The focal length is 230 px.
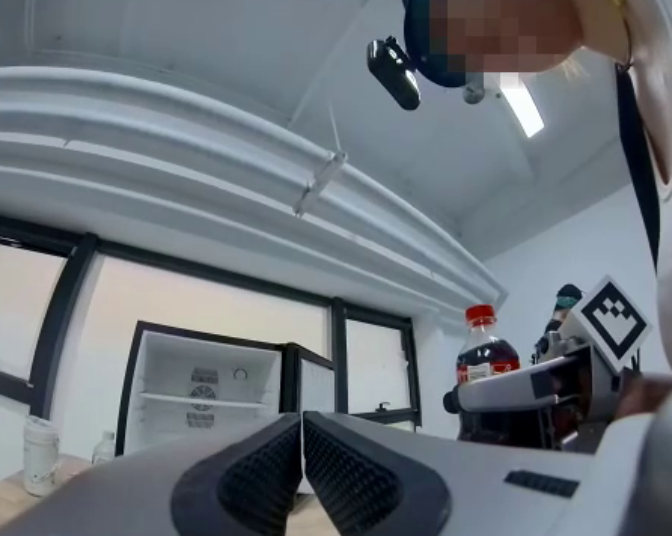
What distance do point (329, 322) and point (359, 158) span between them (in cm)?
162.0

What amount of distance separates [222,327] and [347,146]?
78.23 inches

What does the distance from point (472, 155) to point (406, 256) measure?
1665 millimetres

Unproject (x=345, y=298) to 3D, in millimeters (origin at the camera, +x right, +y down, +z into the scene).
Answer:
(79, 239, 1766)

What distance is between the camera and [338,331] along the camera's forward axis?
5.213ft

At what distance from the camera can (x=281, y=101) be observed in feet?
5.627

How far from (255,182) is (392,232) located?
0.867 meters

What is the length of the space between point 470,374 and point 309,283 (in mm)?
1373

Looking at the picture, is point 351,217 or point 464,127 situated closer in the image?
point 351,217

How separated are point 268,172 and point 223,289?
2.481ft

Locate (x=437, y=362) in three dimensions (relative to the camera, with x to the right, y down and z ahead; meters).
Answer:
(0.910, 0.796, 1.847)

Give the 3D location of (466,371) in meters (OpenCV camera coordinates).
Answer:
(0.123, 0.091, 0.187)

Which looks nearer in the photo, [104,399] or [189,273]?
[104,399]

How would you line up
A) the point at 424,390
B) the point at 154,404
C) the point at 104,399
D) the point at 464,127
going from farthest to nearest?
the point at 464,127
the point at 424,390
the point at 104,399
the point at 154,404

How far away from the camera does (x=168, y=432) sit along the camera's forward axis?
0.457 meters

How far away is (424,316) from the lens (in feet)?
6.895

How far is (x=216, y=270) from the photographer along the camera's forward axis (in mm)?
1266

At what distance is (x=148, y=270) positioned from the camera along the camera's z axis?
1.042 m

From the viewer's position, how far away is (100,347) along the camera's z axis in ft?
2.329

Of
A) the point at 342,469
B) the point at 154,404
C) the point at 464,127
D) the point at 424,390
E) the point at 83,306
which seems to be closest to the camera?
the point at 342,469

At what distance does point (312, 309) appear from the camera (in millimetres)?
1633

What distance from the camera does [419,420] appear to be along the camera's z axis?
1718mm

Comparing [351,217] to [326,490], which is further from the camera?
[351,217]
